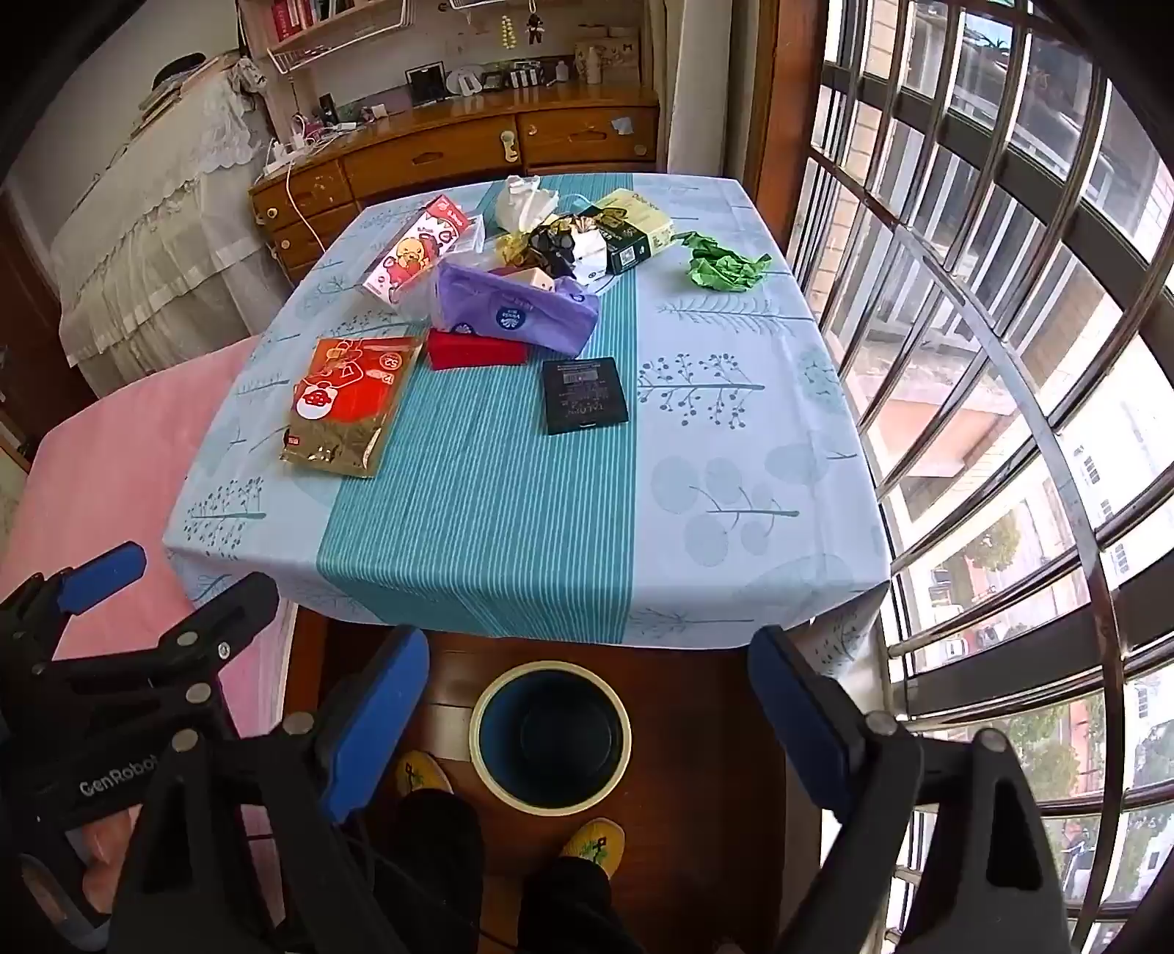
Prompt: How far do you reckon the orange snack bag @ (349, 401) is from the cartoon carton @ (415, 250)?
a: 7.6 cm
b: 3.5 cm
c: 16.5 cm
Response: c: 16.5 cm

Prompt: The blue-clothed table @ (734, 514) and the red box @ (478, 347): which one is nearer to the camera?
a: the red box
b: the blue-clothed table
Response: b: the blue-clothed table

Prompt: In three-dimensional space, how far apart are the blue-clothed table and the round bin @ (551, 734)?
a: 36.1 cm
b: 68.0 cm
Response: b: 68.0 cm

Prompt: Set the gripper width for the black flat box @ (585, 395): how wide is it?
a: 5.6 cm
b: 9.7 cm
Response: a: 5.6 cm

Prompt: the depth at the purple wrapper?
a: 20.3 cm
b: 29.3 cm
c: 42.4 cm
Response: b: 29.3 cm

